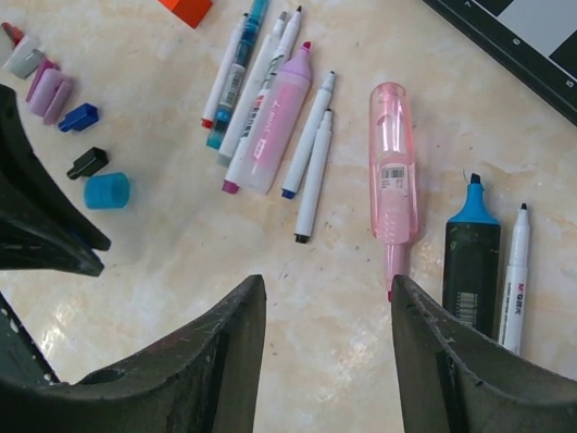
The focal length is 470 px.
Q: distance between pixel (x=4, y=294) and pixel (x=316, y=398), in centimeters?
roughly 29.5 centimeters
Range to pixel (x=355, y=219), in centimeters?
roughly 27.8 centimeters
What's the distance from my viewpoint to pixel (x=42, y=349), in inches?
roughly 15.2 inches
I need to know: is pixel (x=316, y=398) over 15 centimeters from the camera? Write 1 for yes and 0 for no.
1
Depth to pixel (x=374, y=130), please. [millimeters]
roughly 254 millimeters
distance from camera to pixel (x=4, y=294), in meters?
roughly 0.419 meters
